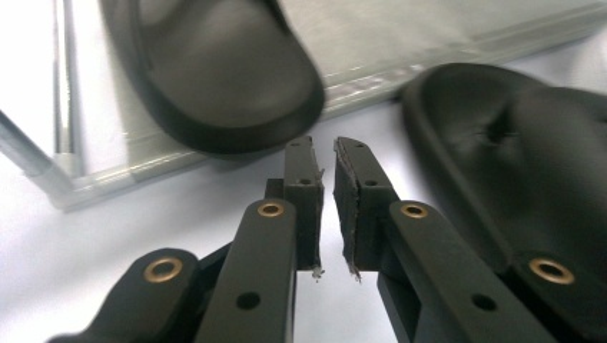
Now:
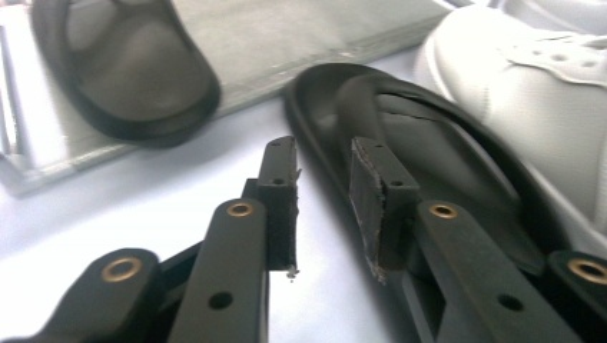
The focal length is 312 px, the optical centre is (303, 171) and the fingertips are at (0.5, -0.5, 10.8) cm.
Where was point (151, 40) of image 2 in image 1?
[235, 17]
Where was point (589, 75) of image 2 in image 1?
out of view
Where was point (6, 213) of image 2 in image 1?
[50, 230]
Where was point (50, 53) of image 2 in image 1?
[118, 27]
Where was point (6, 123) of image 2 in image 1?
[61, 111]
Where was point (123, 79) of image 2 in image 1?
[201, 65]
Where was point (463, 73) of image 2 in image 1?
out of view
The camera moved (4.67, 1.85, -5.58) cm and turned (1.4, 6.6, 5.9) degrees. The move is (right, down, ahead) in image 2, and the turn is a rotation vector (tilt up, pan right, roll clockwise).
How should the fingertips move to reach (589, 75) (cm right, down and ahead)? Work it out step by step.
Same point in image 1: out of view, so can't triangulate
Estimated depth ~ 16.2 cm
Right of the camera ~ 15.0 cm
Down from the camera ~ -5.1 cm
From the fingertips = (right, down, depth) - fingertips = (15.0, -5.1, 16.2) - (0.5, -0.5, 10.8) = (14.5, -4.6, 5.4) cm
Between the fingers? no
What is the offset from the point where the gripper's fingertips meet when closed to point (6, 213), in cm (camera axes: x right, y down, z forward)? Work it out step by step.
Same point in image 1: (50, 230)
Lens distortion: small
Corrected for the turn = (50, 230) rotated by (-1.4, -6.6, -5.9) degrees = (-9, 276)
Parallax in y = 276 - 213 = 63 px
Pixels from centre = 276 - 171 = 105 px
Depth = (focal length * move down - pixels from centre * move ahead) / parallax = (312 * 1.85 - 105 * (-5.58)) / 63 = (577.2 - (-585.9)) / 63 = 1163.1 / 63 = 18.5 cm
Right of the camera ~ -17.8 cm
Down from the camera ~ 2.5 cm
From the fingertips = (right, down, depth) - fingertips = (-17.8, 2.5, 18.5) - (0.5, -0.5, 10.8) = (-18.3, 3.0, 7.7) cm
Between the fingers? no
